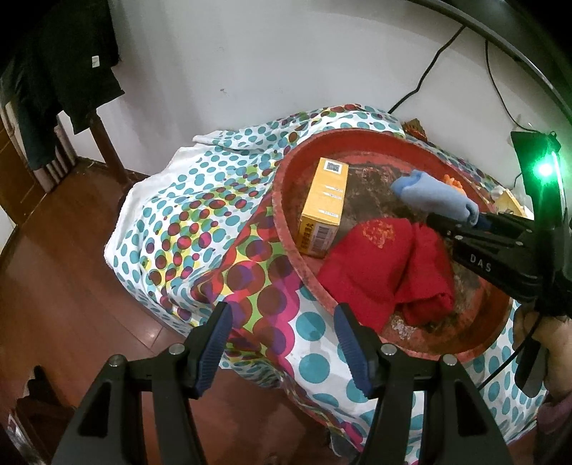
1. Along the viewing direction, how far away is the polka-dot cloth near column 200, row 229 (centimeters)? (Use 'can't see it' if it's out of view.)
33.7 centimetres
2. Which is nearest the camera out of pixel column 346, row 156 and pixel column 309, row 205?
Pixel column 309, row 205
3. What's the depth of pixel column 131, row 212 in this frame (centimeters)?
39.0 centimetres
